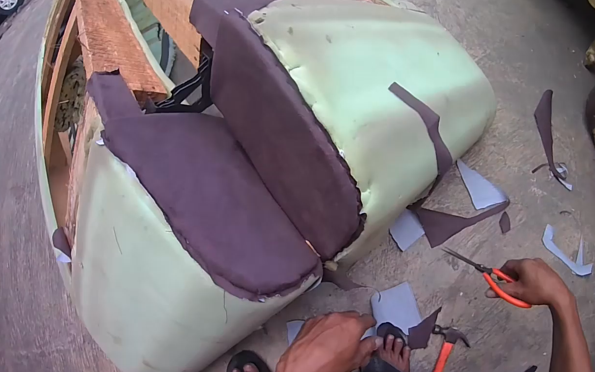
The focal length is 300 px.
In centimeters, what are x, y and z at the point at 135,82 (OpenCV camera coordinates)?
(-24.0, -15.4, 37.6)

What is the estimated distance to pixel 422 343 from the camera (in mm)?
535

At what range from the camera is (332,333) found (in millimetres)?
320

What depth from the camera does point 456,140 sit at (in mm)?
401

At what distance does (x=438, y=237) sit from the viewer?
1.977 ft

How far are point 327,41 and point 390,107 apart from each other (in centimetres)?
11.1

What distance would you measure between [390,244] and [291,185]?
363 millimetres

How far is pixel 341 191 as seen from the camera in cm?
28.5

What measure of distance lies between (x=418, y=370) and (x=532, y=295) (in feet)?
1.07

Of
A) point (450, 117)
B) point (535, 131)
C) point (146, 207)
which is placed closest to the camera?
point (146, 207)

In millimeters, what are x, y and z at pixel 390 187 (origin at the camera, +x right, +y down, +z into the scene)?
(99, 1, 308)

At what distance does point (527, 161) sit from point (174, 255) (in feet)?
2.63

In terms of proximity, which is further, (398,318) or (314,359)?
(398,318)

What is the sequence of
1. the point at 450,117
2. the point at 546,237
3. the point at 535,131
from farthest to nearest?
the point at 535,131 → the point at 546,237 → the point at 450,117

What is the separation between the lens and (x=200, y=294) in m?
0.27

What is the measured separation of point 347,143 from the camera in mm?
281

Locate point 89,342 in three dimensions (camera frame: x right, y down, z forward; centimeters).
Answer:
(-63.1, 44.8, 63.3)

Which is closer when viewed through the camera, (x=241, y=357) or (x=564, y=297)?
(x=564, y=297)

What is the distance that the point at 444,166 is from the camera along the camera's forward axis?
377 mm

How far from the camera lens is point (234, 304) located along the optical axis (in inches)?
10.78

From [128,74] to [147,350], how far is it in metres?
0.42

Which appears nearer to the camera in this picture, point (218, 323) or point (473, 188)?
point (218, 323)

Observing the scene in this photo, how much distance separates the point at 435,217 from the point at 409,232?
0.07 m
